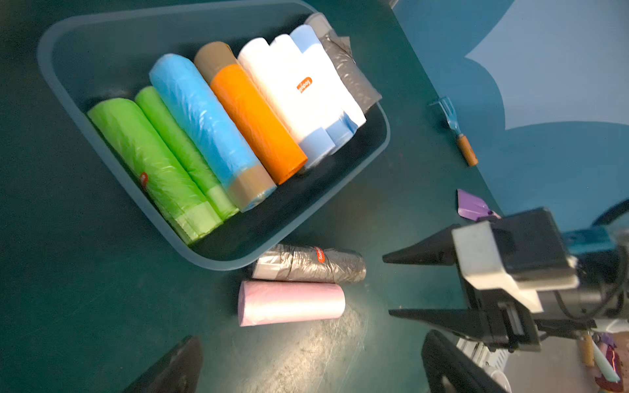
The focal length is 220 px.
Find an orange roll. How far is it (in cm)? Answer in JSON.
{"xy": [276, 149], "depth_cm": 23.3}
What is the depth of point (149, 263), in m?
0.226
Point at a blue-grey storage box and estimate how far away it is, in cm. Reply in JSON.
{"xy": [99, 52], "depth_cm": 20.0}
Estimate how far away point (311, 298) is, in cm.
26.1
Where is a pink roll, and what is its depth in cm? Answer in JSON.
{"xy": [272, 302], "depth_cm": 23.9}
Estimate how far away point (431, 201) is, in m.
0.477
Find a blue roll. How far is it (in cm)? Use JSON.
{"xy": [186, 94], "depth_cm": 20.3}
